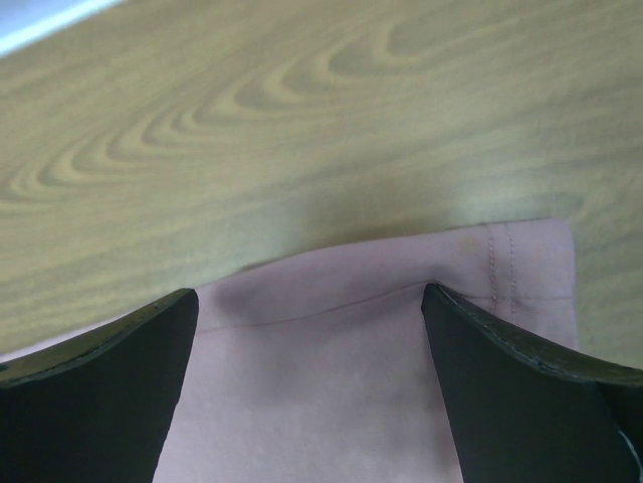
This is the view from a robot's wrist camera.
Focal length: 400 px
Looking through the camera, the spot at [160, 94] is about seventeen centimetres away.
By my estimate, the spot at [357, 203] is sixteen centimetres from the camera.
Comparing how far the spot at [327, 417] and the spot at [168, 409] are from the camera, the nearer is the spot at [168, 409].
From the spot at [327, 417] to the spot at [333, 32] it is fifteen centimetres.
